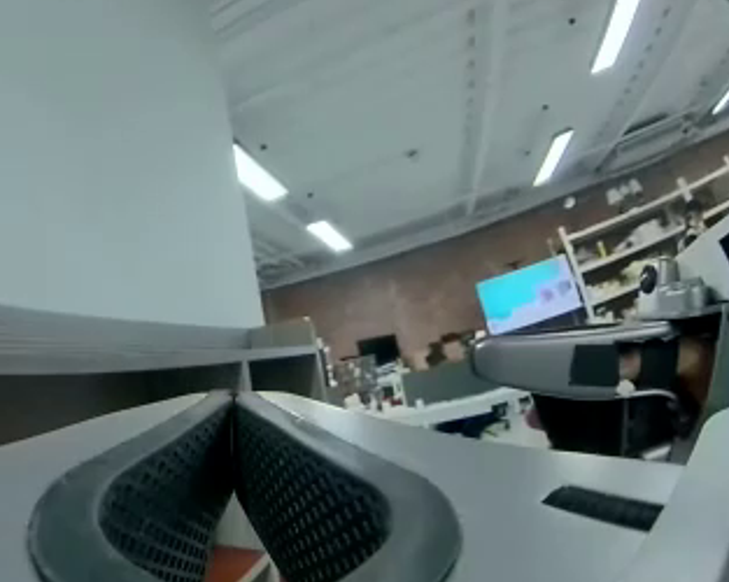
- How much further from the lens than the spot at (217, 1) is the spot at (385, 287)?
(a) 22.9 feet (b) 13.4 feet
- (b) 13.4 feet
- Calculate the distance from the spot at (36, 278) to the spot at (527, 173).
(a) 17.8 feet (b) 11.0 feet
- (a) 17.8 feet
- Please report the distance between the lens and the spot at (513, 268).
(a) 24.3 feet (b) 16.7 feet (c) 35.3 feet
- (b) 16.7 feet
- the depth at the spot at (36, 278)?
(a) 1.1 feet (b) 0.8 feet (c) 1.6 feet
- (b) 0.8 feet
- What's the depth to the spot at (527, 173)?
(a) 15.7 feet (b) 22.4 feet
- (a) 15.7 feet
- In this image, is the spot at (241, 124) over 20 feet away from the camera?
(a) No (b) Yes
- (a) No
